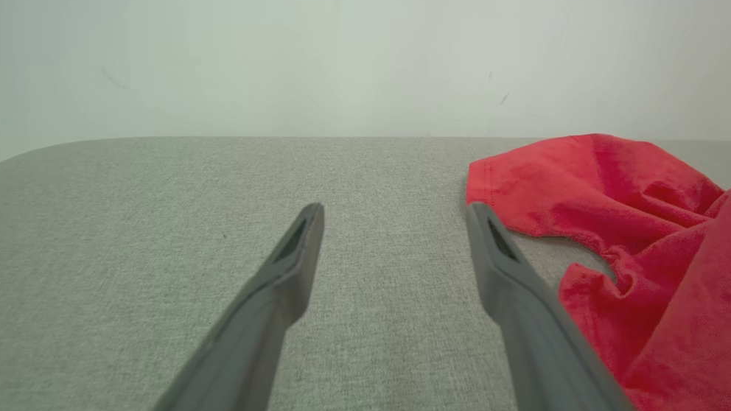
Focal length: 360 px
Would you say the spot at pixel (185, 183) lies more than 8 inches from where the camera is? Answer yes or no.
yes
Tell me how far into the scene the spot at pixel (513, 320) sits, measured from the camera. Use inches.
Looks like 3 inches.
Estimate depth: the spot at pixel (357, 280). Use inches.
That's 8 inches.
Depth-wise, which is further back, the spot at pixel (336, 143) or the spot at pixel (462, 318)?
The farther one is the spot at pixel (336, 143).
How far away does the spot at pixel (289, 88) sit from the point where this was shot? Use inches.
It's roughly 19 inches from the lens.
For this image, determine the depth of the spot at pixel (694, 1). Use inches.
About 18 inches from the camera.
